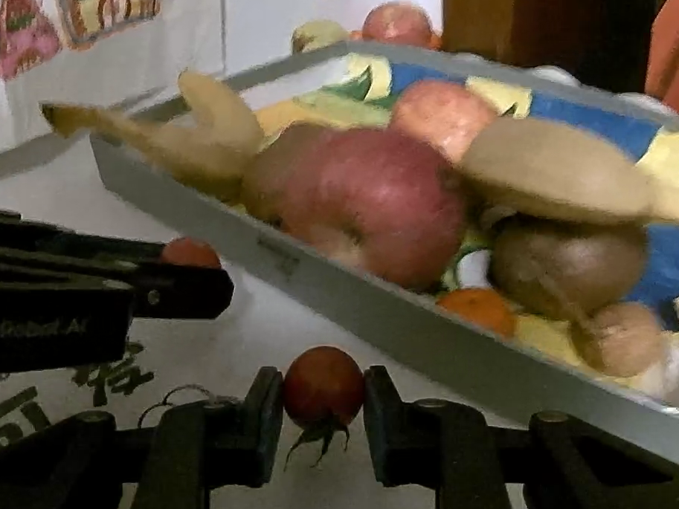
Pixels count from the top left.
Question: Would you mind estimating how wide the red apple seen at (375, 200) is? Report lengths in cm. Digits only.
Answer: 6.7

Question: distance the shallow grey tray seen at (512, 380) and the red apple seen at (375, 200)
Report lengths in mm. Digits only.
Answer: 75

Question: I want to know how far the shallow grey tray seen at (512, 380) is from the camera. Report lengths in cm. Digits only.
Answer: 15.8

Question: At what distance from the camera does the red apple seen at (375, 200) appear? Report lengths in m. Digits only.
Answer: 0.188

